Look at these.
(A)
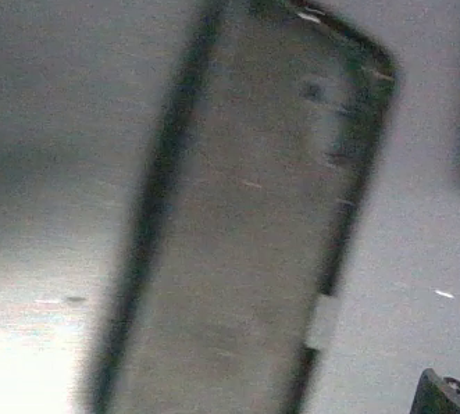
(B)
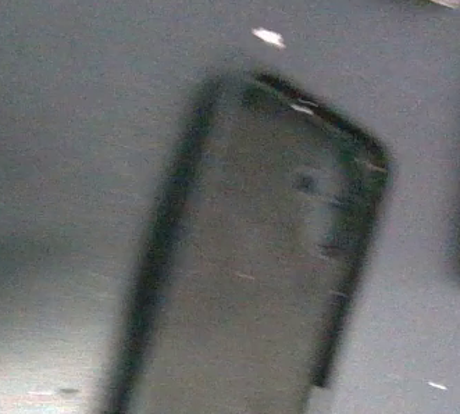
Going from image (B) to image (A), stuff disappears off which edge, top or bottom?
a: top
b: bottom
a
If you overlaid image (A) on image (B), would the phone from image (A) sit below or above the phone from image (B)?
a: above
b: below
a
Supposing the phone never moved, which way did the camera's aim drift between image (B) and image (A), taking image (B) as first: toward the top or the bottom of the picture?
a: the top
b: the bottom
b
